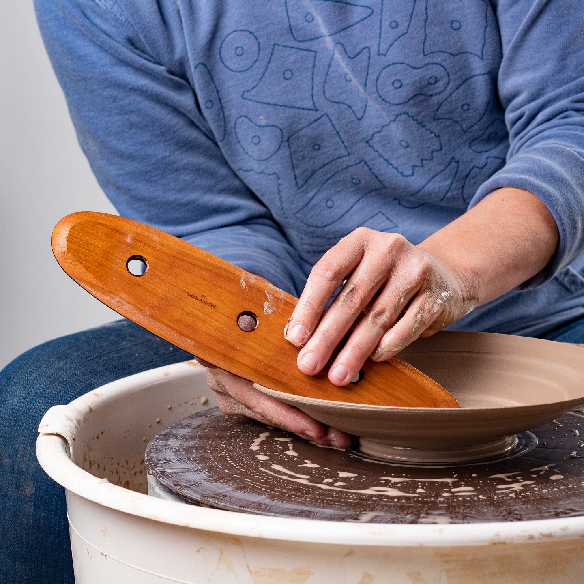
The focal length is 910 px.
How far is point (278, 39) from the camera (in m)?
0.86
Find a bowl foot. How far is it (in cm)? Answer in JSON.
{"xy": [439, 452], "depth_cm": 58.1}
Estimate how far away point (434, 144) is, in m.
0.87
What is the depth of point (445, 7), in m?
0.82
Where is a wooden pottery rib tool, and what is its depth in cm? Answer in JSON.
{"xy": [215, 311], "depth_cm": 58.3}
